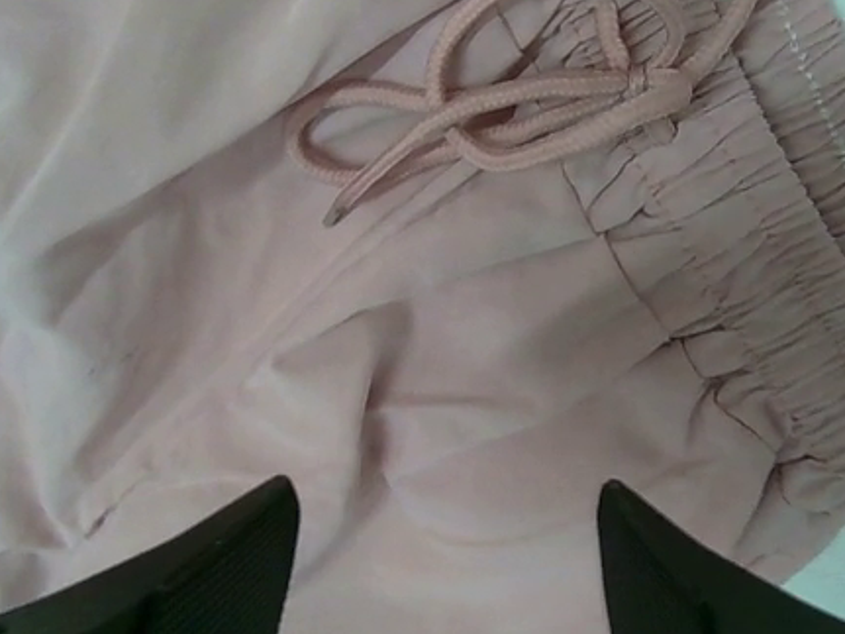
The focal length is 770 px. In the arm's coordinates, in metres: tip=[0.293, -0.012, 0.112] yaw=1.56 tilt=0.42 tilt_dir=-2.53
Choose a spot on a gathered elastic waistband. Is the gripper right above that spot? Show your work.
Gathered elastic waistband: at (832, 258)
Spot straight below the gripper: (523, 331)
Error right in the image ≈ 0.073 m
Error up in the image ≈ 0.029 m
Image right, in the arm's axes = (cos(yaw), sin(yaw)) = (cos(1.56), sin(1.56)) = (0.011, 1.000)
Image up, in the arm's axes = (-sin(yaw), cos(yaw)) = (-1.000, 0.011)
Move = error right · image right + error up · image up = 0.073 · (0.011, 1.000) + 0.029 · (-1.000, 0.011) = (-0.028, 0.073) m
Goal = tip + move = (0.293, -0.012) + (-0.028, 0.073) = (0.265, 0.061) m
Length of the move = √((-0.028)² + 0.073²) = 0.078 m
Lined up (within 0.02 m)? 0.078 ≥ 0.02, so no
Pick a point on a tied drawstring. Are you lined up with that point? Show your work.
Tied drawstring: at (497, 101)
Spot straight below the gripper: (523, 331)
Error right in the image ≈ -0.008 m
Error up in the image ≈ 0.060 m
Image right, in the arm's axes = (cos(yaw), sin(yaw)) = (cos(1.56), sin(1.56)) = (0.011, 1.000)
Image up, in the arm's axes = (-sin(yaw), cos(yaw)) = (-1.000, 0.011)
Move = error right · image right + error up · image up = -0.008 · (0.011, 1.000) + 0.060 · (-1.000, 0.011) = (-0.060, -0.007) m
Goal = tip + move = (0.293, -0.012) + (-0.060, -0.007) = (0.233, -0.019) m
Length of the move = √((-0.060)² + (-0.007)²) = 0.060 m
Lined up (within 0.02 m)? 0.060 ≥ 0.02, so no
